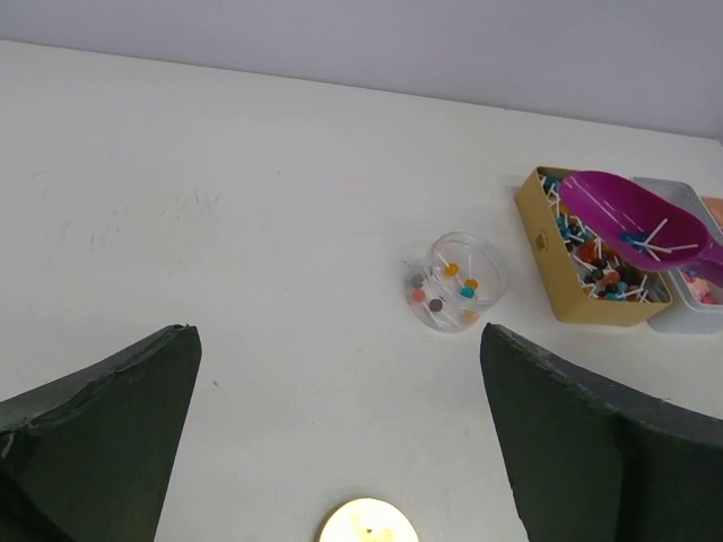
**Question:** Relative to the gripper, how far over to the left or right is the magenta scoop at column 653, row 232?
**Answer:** From here, 26.4 centimeters right.

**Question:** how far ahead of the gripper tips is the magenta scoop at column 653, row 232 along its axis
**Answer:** About 21.2 centimeters.

